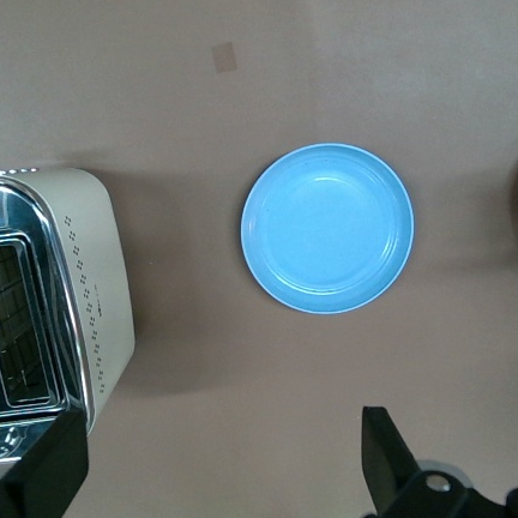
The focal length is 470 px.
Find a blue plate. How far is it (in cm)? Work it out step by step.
Location: (329, 211)
Opposite edges: (241, 229), (413, 229)
Span in pixels = 413 - 241 = 172 px
True span ≈ 20.0 cm
Distance from the camera = focal length · true span / span in pixels = 470 · 20.0 / 172 = 54.7 cm
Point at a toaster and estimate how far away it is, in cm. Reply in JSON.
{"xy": [25, 239], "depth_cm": 36.5}
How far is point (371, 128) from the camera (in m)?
0.54
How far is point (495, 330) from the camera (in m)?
0.59
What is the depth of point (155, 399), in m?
0.59
